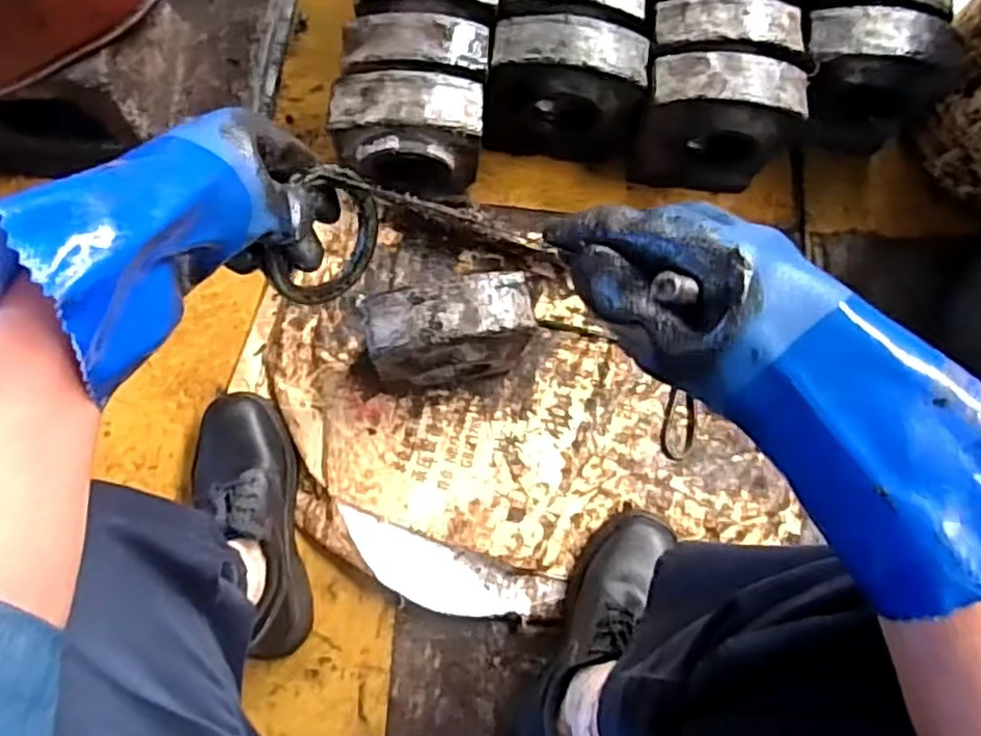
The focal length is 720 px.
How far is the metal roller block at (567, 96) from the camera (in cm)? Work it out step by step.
Opposite edges: (488, 87), (647, 87)
Real size: about 17.8 cm
Size in pixels = 647 - 488 = 159 px
Depth = focal length * real size / size in pixels = 720 * 17.8 / 159 = 80.6 cm
